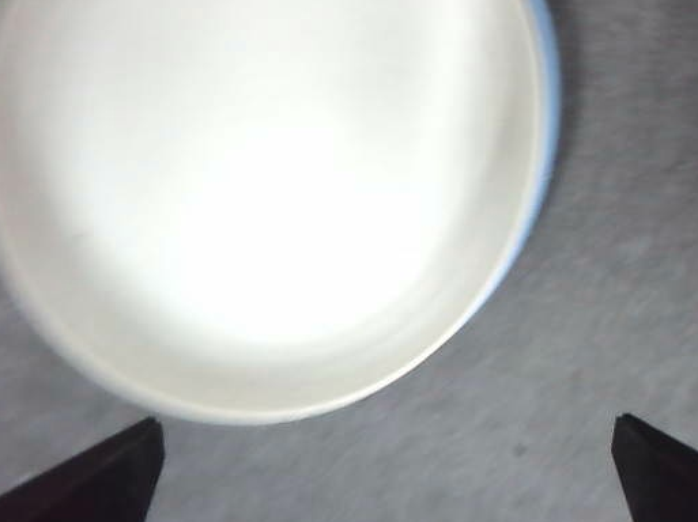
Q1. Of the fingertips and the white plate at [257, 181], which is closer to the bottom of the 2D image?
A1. the fingertips

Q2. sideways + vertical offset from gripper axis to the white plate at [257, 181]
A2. left: 5.2 cm, then up: 2.4 cm

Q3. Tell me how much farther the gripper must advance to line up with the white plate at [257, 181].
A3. ~13.8 cm

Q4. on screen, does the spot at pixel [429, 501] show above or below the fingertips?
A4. below

